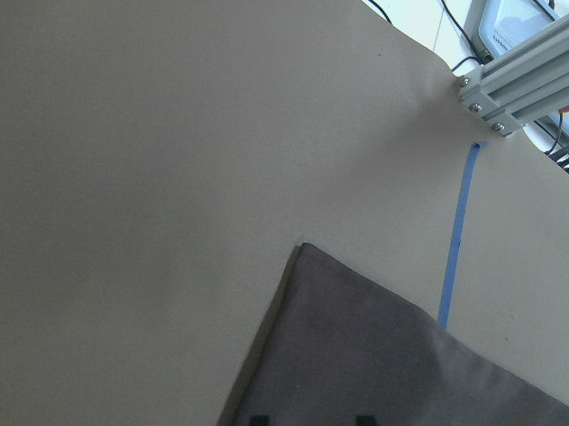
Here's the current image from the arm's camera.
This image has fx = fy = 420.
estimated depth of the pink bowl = not visible
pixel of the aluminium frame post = column 509, row 96
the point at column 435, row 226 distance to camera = 33.7 cm
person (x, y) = not visible
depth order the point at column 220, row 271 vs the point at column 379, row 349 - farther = the point at column 379, row 349
